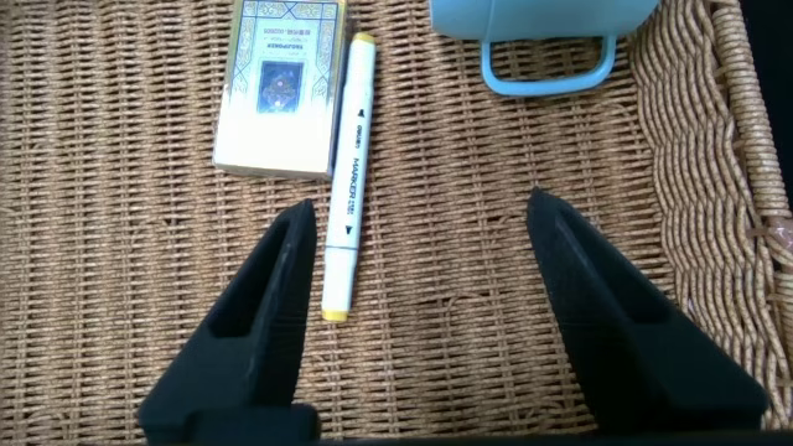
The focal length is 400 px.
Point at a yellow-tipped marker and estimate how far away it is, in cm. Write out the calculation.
Pixel: (347, 174)
Endpoints: (334, 319), (366, 34)
Apparent span = sqrt((366 - 334)**2 + (319 - 34)**2) = 287 px
Real span ~ 15.0 cm
Distance from the camera = focal length * real span / apparent span = 400 * 15.0 / 287 = 20.9 cm
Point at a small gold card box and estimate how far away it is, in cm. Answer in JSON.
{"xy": [279, 86], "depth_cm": 20.8}
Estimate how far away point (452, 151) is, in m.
0.22
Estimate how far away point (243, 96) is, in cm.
20.9
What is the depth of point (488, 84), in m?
0.21
